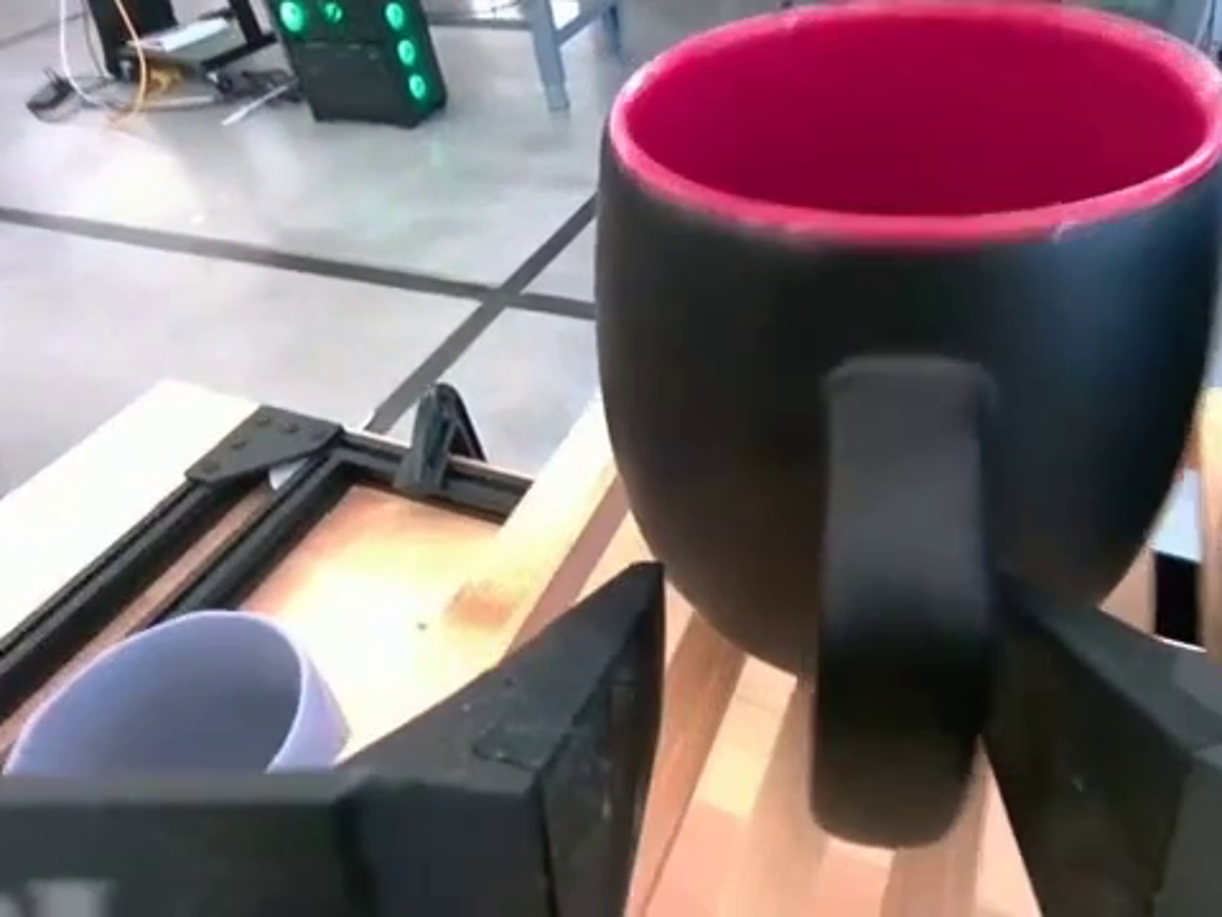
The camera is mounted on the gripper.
Scanning the photo from its left edge to its right, does the centre come before or after the red-inside dark mug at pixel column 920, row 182?
[A] after
[B] before
B
Would the red-inside dark mug take up more of the picture if it were relocated to the handle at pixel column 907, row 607's position?
[A] yes
[B] no
A
If you slide a card upward over the picture from the bottom, which of the handle or the red-inside dark mug disappears sooner?
[A] the red-inside dark mug
[B] the handle
B
